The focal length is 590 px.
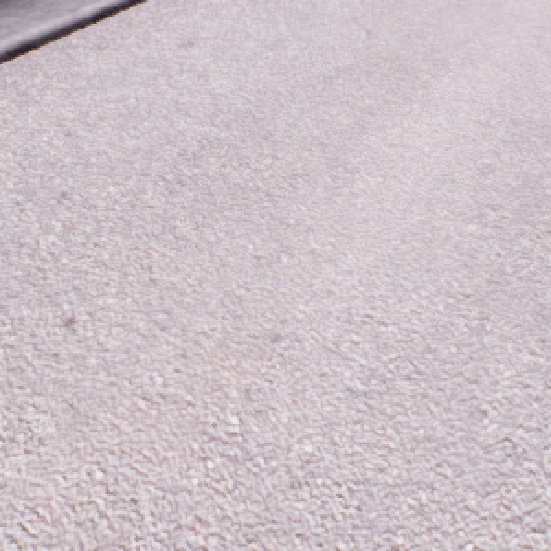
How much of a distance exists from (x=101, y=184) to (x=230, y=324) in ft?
2.09

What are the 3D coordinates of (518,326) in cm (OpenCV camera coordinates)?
(54, 10, 136)

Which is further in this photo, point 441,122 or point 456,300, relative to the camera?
point 441,122

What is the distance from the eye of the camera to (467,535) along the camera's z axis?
105 cm

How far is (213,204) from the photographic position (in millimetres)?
1617

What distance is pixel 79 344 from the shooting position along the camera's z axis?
1.27 meters

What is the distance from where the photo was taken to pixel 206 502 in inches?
41.7

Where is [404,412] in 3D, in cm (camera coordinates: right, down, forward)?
(25, 26, 120)

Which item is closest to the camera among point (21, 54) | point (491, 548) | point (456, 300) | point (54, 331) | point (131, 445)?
point (491, 548)

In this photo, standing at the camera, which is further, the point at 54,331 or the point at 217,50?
the point at 217,50

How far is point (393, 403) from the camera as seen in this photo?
121 centimetres

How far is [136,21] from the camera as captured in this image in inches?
98.7

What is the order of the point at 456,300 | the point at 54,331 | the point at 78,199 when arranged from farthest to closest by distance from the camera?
the point at 78,199, the point at 456,300, the point at 54,331

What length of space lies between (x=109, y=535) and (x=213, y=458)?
0.69ft

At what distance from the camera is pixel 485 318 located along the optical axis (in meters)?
1.37

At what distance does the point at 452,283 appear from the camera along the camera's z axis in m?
1.45

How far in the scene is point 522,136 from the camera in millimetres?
1930

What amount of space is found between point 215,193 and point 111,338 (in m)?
0.55

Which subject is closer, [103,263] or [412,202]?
[103,263]

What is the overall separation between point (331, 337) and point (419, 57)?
59.8 inches

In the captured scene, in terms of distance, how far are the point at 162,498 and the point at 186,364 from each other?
27 centimetres

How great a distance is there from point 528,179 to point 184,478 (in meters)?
1.31

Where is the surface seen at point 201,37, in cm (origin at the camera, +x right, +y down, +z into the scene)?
(-32, -103, 240)
